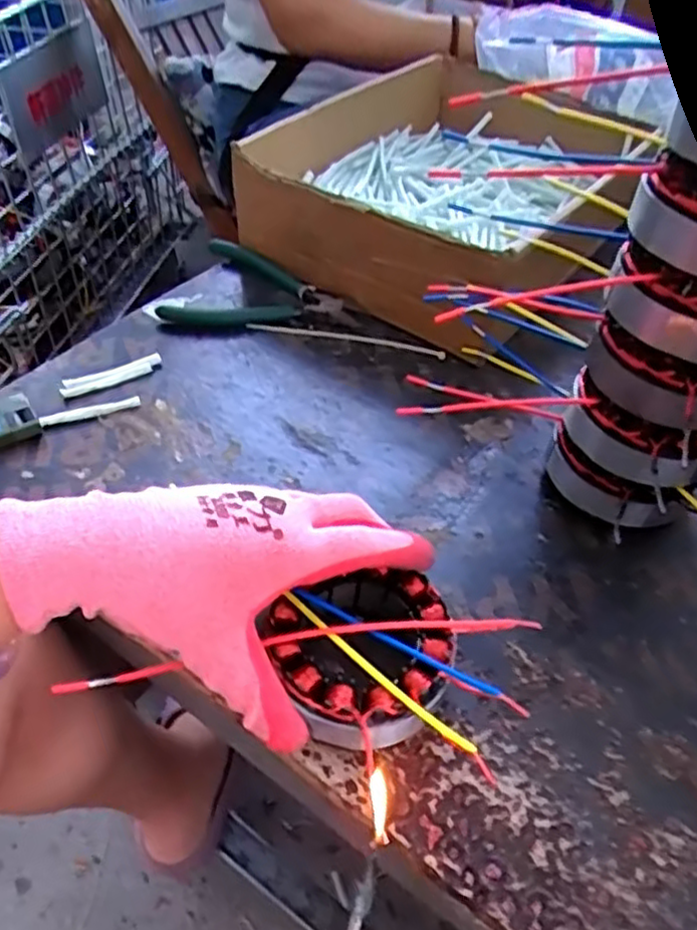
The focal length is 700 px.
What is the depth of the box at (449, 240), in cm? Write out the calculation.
Edges: (273, 126), (594, 265)
True size: about 29.6 cm
Apparent size = sqrt((594 - 273)^2 + (265 - 126)^2) = 350 px
Distance from the camera = focal length * true size / apparent size = 700 * 29.6 / 350 = 59.2 cm
